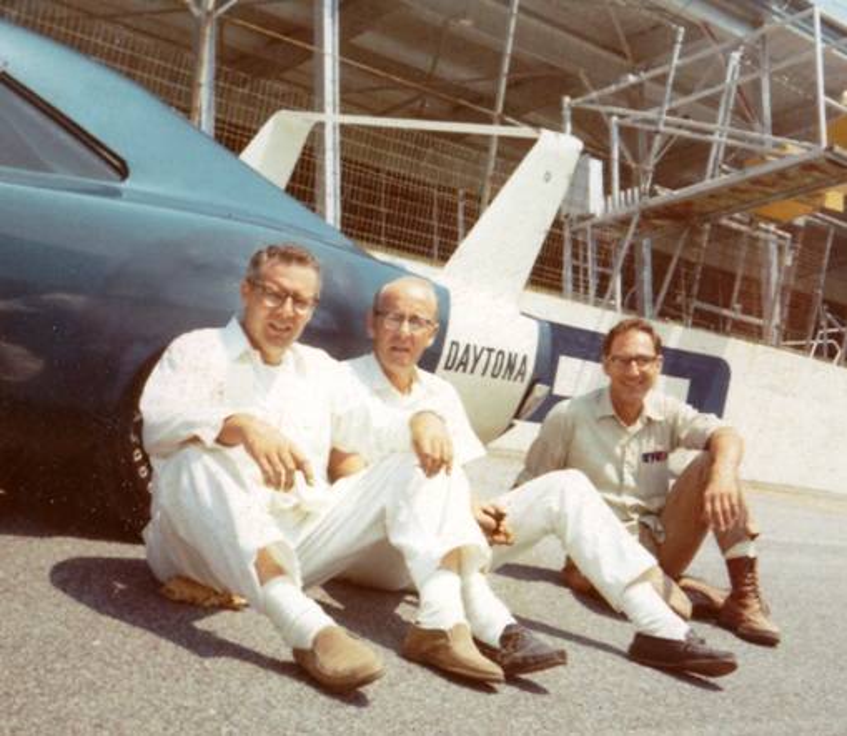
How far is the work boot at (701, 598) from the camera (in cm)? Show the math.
Edge pixels: (676, 581), (725, 603)
Physical size: about 18.7 cm
Size in the image = sqrt((725 - 676)^2 + (603 - 581)^2) = 54 px
Focal length: about 940 px
Distance = focal length * physical size / size in the image = 940 * 18.7 / 54 = 325.5 cm
